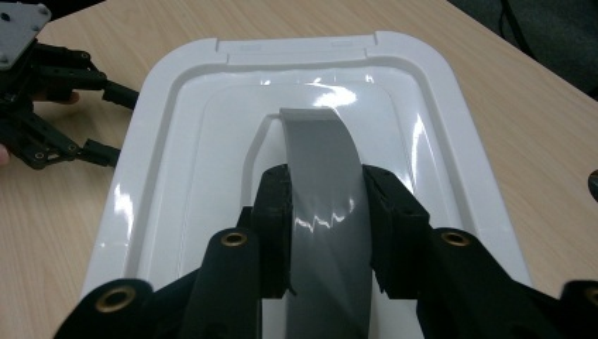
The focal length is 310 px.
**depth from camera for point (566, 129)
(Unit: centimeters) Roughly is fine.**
31 centimeters

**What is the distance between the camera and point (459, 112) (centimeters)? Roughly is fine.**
16 centimeters

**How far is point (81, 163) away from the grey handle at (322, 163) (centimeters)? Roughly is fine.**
30 centimeters

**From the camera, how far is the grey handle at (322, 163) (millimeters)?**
93 millimeters

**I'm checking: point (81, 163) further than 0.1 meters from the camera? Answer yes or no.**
yes

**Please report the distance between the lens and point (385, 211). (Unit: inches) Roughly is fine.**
3 inches

